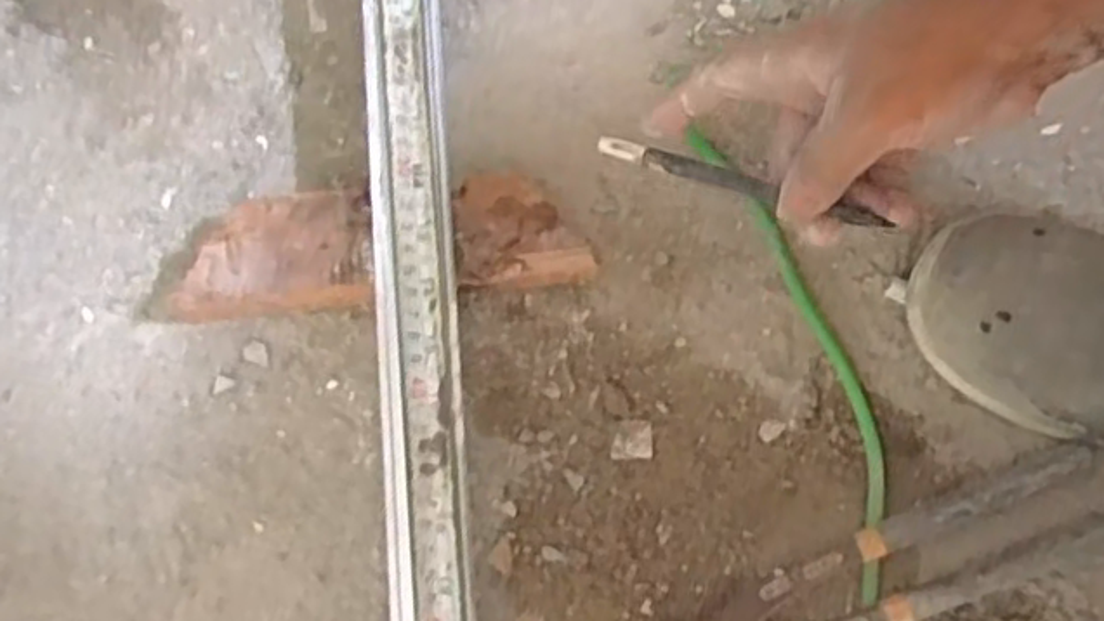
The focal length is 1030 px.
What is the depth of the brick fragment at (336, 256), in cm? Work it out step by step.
Edge pixels: (167, 296), (594, 253)
Physical span across the line of sight ≈ 20.8 cm
Apparent span = √((594 - 167)² + (296 - 253)²) = 429 px
Distance = focal length · physical span / apparent span = 1030 · 20.8 / 429 = 49.9 cm
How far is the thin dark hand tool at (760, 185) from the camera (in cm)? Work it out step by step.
Edge pixels: (596, 145), (894, 226)
Physical span across the line of sight ≈ 13.5 cm
Apparent span = √((894 - 596)² + (226 - 145)²) = 309 px
Distance = focal length · physical span / apparent span = 1030 · 13.5 / 309 = 45.0 cm
